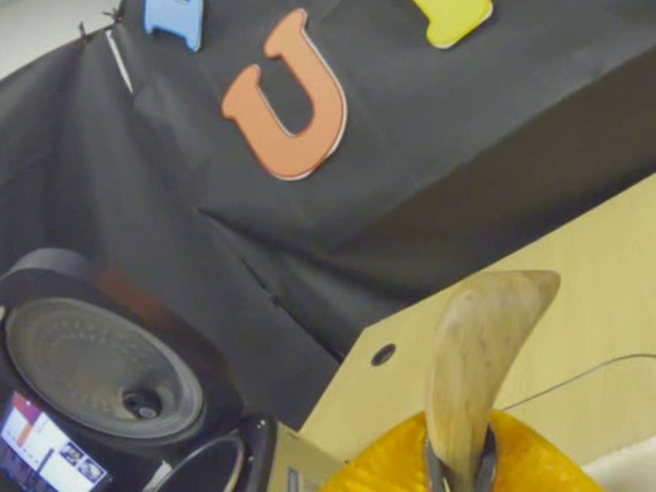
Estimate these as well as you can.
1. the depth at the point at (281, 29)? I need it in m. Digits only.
0.673
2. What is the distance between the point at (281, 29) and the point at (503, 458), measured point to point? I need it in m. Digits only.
0.789
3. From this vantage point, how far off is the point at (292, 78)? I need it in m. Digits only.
0.716
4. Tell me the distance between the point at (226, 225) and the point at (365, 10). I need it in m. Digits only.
0.681
